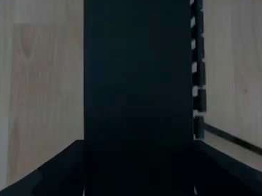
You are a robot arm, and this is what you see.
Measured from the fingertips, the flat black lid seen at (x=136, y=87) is 1.1 in away.
